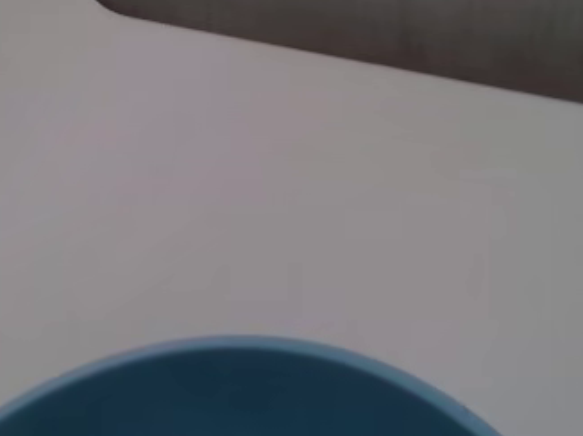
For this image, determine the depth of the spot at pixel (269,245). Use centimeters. 44.2
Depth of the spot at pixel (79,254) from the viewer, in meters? 0.446
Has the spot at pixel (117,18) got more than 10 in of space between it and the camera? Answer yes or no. yes
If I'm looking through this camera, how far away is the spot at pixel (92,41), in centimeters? 57.8
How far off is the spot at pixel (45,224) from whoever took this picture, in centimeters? 46.3
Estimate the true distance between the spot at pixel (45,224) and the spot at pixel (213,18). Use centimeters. 19.1
